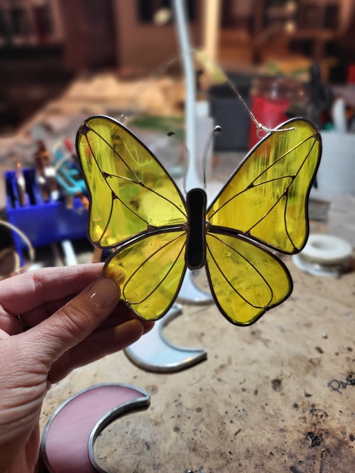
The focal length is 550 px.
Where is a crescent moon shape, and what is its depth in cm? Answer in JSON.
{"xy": [162, 349], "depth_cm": 55.8}
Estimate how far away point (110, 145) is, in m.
0.416
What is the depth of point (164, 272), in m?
0.446
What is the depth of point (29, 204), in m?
0.672
